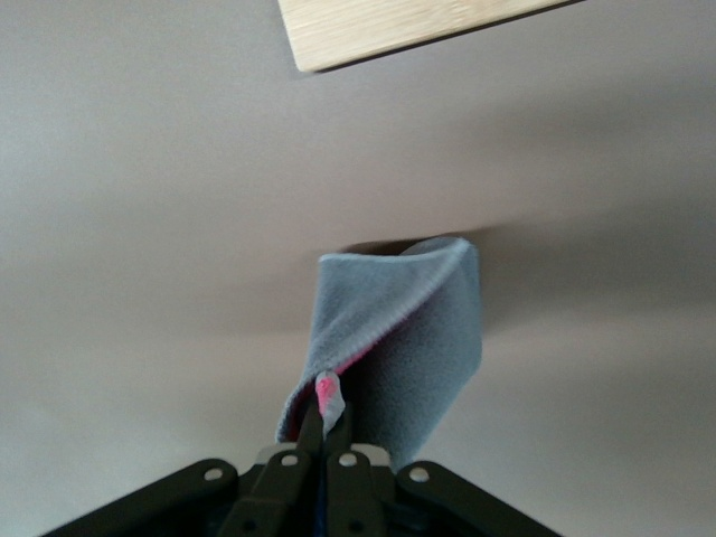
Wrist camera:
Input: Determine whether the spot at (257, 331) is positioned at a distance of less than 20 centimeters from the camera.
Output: Nope.
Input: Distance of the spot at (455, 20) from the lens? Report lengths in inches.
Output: Approx. 9.6 inches.
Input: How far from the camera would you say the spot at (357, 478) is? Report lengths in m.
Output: Approx. 0.109 meters.
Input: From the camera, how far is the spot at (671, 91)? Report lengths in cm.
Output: Approx. 24.5 centimeters.
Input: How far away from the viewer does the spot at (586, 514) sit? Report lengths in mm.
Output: Approx. 396 millimeters.
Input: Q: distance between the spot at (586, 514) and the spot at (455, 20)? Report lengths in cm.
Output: Approx. 42.6 centimeters.
